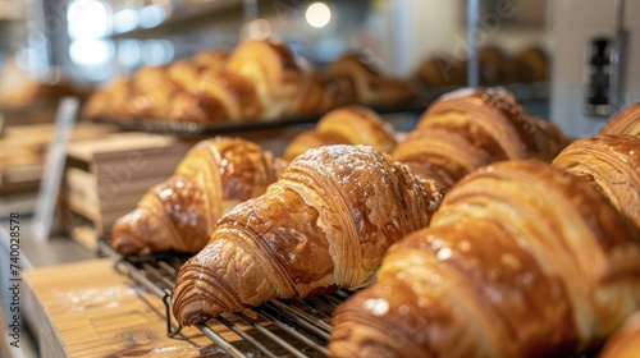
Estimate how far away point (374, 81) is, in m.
1.138
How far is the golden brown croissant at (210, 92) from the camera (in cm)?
96.9
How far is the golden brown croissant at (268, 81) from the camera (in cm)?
100.7
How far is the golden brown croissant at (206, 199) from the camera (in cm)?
71.2
